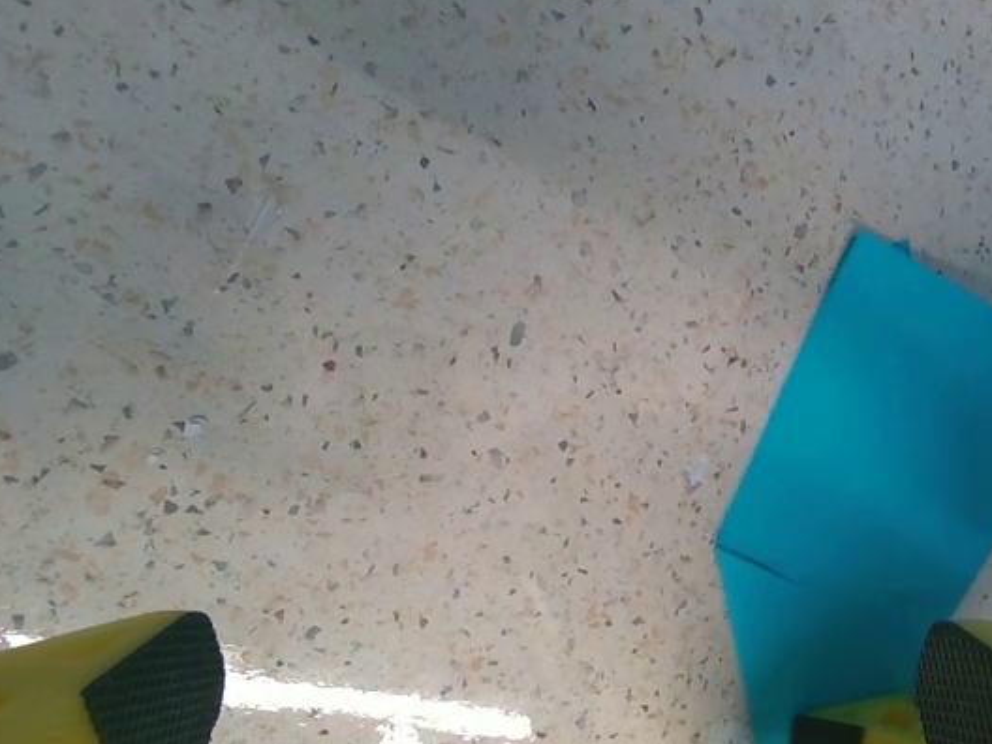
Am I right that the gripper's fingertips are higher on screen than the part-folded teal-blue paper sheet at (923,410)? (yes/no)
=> No
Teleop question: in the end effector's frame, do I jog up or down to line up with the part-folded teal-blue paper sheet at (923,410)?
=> down
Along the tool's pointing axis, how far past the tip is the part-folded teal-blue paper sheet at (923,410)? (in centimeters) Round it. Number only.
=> 13
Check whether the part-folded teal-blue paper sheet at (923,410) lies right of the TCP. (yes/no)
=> Yes
